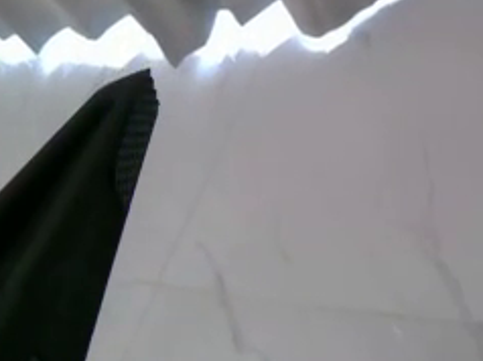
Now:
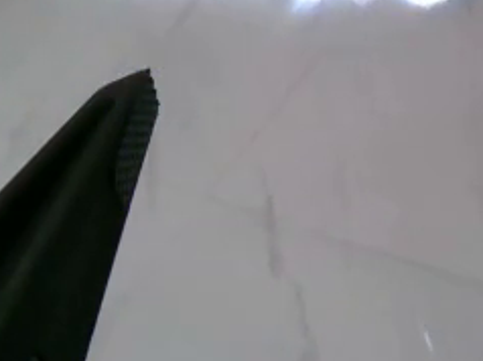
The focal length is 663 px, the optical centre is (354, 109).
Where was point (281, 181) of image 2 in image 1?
[224, 255]
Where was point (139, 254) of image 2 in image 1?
[103, 359]
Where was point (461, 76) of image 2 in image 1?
[371, 115]
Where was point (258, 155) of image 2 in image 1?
[197, 232]
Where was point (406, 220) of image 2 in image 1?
[349, 270]
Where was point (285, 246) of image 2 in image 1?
[242, 320]
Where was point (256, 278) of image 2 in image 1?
[222, 358]
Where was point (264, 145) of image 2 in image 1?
[201, 221]
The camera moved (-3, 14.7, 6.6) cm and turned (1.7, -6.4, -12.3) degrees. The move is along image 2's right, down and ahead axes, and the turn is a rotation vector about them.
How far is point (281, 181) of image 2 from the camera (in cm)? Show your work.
Match in image 1: (224, 255)
Lens distortion: small
Corrected for the turn = (224, 255) rotated by (-1.7, 6.4, 12.3) degrees = (269, 250)
Shift in y = 250 − 181 = 69 px
Pixels from centre = 250 − 109 = 141 px
Depth = (focal length × move down − pixels from centre × move ahead) / shift = (663 × 14.7 − 141 × 6.6) / 69 = (9746.1 − 930.6) / 69 = 8815.5 / 69 = 127.8 cm
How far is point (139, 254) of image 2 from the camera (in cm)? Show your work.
Match in image 1: (103, 359)
Lens distortion: small
Corrected for the turn = (103, 359) rotated by (-1.7, 6.4, 12.3) degrees = (135, 321)
Shift in y = 321 − 254 = 67 px
Pixels from centre = 321 − 109 = 212 px
Depth = (focal length × move down − pixels from centre × move ahead) / shift = (663 × 14.7 − 212 × 6.6) / 67 = (9746.1 − 1399.2) / 67 = 8346.9 / 67 = 124.6 cm
